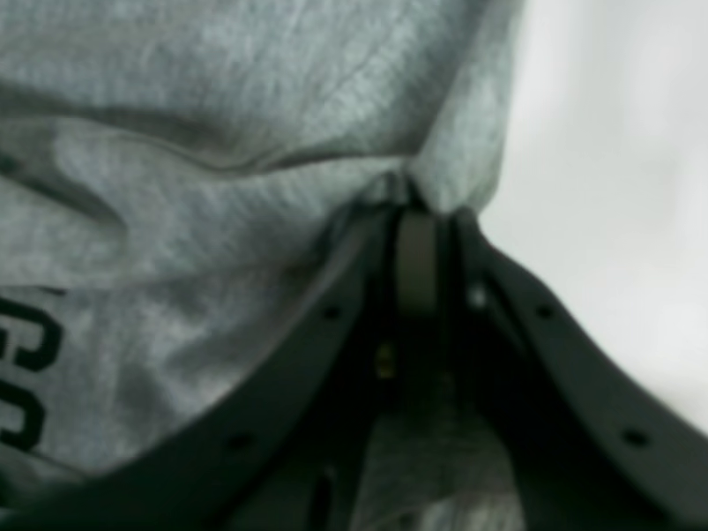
Report the depth value at point (26, 359). No need to be exact. Spell it out.
Answer:
one hundred forty millimetres
What's the range from the camera to the t-shirt near (182, 63)? No need to be exact. Spell it out.
Answer:
one hundred twenty-five millimetres
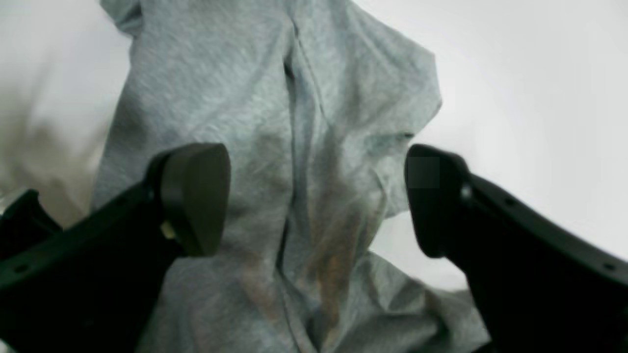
Report the depth value at point (578, 19). No need to be exact. Spell it out.
Answer:
two hundred fifty-two millimetres
What's the range from the camera to point (594, 220)? No need to be exact. Spell it out.
Answer:
two hundred eleven millimetres
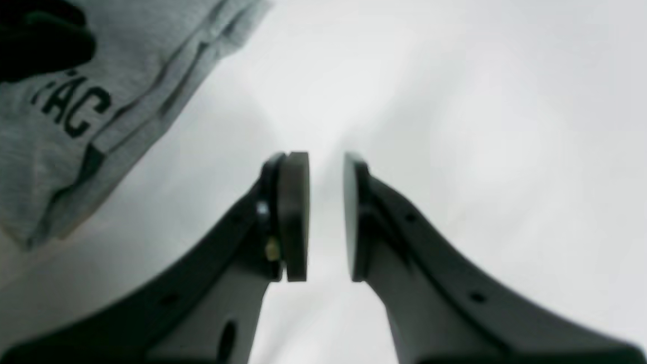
Report the depth value at point (513, 137). No need to be exact. Spell it out.
Answer:
two hundred fifty-five millimetres
What's the range from the camera to point (365, 344)? No need to be exact. Spell it out.
Answer:
two hundred fifteen millimetres
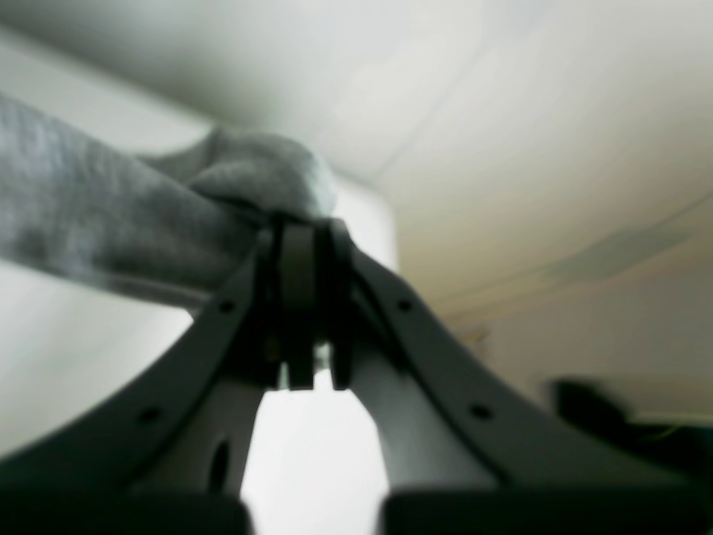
Report the depth value at point (387, 340). No need to be exact. Spell it out.
Answer:
eighty millimetres
What's the range from the camera to point (42, 309)? No need to be exact. Spell it out.
Answer:
three hundred thirty-three millimetres
